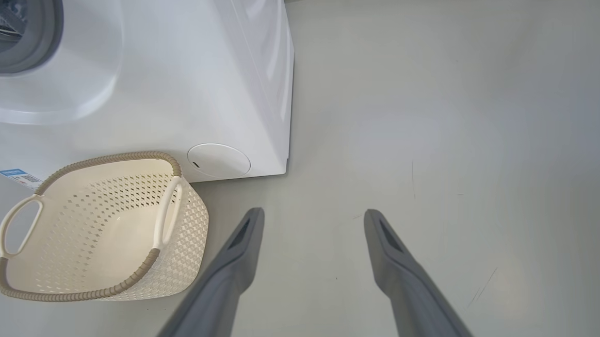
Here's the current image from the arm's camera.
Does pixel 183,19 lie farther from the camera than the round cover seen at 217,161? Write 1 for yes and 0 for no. 0
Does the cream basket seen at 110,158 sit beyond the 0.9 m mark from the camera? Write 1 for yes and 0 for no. 0
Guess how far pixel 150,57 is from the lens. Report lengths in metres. 0.257 m
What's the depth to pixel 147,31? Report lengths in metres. 0.233 m
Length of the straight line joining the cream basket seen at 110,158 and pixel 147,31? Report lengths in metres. 0.252 m
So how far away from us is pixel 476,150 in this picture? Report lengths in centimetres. 39.3 cm
